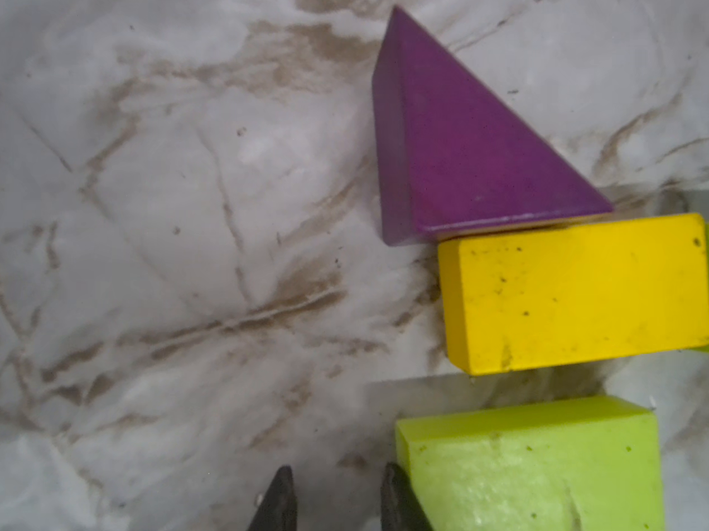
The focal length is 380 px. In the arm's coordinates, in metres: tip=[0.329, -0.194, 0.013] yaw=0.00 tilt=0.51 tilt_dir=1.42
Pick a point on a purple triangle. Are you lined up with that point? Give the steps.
Purple triangle: at (472, 174)
Going straight down, the gripper lands at: (338, 478)
Error right in the picture ≈ 0.024 m
Error up in the picture ≈ 0.067 m
Picture right, in the arm's axes = (cos(yaw), sin(yaw)) = (cos(0.00), sin(0.00)) = (1.000, 0.000)
Picture up, in the arm's axes = (-sin(yaw), cos(yaw)) = (0.000, 1.000)
Move = error right · picture right + error up · picture up = 0.024 · (1.000, 0.000) + 0.067 · (0.000, 1.000) = (0.024, 0.067) m
New position = tip + move = (0.329, -0.194) + (0.024, 0.067) = (0.353, -0.127) m
Distance to move = √(0.024² + 0.067²) = 0.071 m
Lined up (within 0.02 m)? 0.071 ≥ 0.02, so no
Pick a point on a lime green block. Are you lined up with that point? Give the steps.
Lime green block: at (535, 483)
Going straight down, the gripper lands at: (338, 478)
Error right in the picture ≈ 0.044 m
Error up in the picture ≈ 0.005 m
Picture right, in the arm's axes = (cos(yaw), sin(yaw)) = (cos(0.00), sin(0.00)) = (1.000, 0.000)
Picture up, in the arm's axes = (-sin(yaw), cos(yaw)) = (0.000, 1.000)
Move = error right · picture right + error up · picture up = 0.044 · (1.000, 0.000) + 0.005 · (0.000, 1.000) = (0.044, 0.005) m
New position = tip + move = (0.329, -0.194) + (0.044, 0.005) = (0.373, -0.189) m
Distance to move = √(0.044² + 0.005²) = 0.044 m
Lined up (within 0.02 m)? 0.044 ≥ 0.02, so no
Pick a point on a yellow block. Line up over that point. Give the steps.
Yellow block: at (587, 292)
Going straight down, the gripper lands at: (338, 478)
Error right in the picture ≈ 0.057 m
Error up in the picture ≈ 0.045 m
Picture right, in the arm's axes = (cos(yaw), sin(yaw)) = (cos(0.00), sin(0.00)) = (1.000, 0.000)
Picture up, in the arm's axes = (-sin(yaw), cos(yaw)) = (0.000, 1.000)
Move = error right · picture right + error up · picture up = 0.057 · (1.000, 0.000) + 0.045 · (0.000, 1.000) = (0.057, 0.045) m
New position = tip + move = (0.329, -0.194) + (0.057, 0.045) = (0.386, -0.149) m
Distance to move = √(0.057² + 0.045²) = 0.073 m
Lined up already (within 0.02 m)? 0.073 ≥ 0.02, so no
